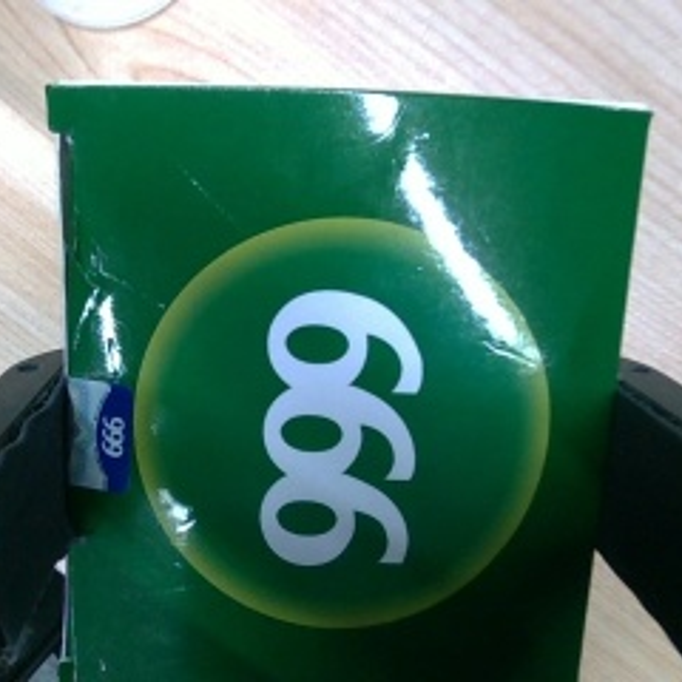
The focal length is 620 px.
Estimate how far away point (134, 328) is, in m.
0.081
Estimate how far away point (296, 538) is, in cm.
8.4
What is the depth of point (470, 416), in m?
0.081
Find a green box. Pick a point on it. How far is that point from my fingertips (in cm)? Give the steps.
Where the fingertips would meet: pixel (314, 376), depth ≈ 11.2 cm
Green box: pixel (348, 251), depth ≈ 7.8 cm
Forward = object depth − fingertip depth = 7.8 − 11.2 = -3.4 cm
Right of the fingertips ≈ 0.2 cm
Down from the fingertips ≈ -1.8 cm
Straight-line distance = √(forward² + right² + down²) = √((-3.4)² + 0.2² + (-1.8)²) = 3.9 cm
